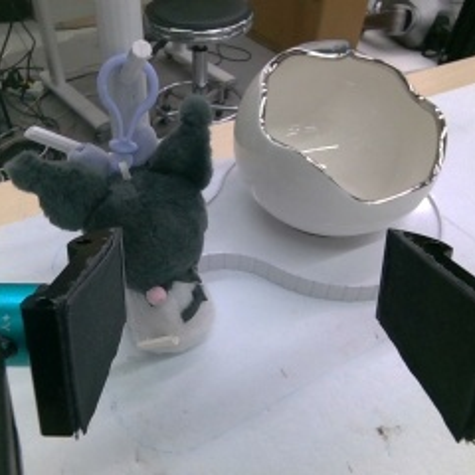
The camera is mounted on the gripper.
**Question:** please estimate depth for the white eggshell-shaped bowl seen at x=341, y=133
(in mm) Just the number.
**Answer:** 322

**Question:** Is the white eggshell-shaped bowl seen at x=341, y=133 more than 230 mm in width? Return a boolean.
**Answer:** False

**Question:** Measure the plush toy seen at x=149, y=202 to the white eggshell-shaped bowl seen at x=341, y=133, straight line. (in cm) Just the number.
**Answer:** 18.9

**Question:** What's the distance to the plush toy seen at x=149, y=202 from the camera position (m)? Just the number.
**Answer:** 0.195

